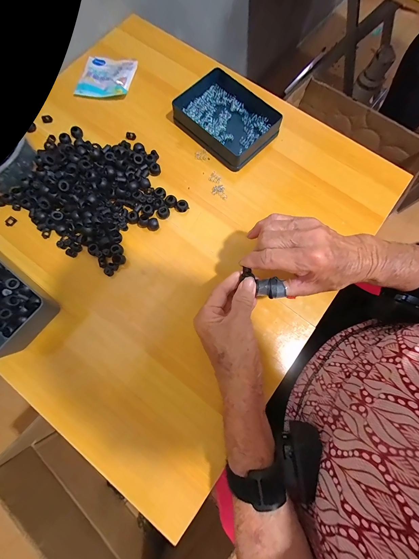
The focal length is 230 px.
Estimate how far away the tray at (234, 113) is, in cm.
37.8
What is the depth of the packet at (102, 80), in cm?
41.4
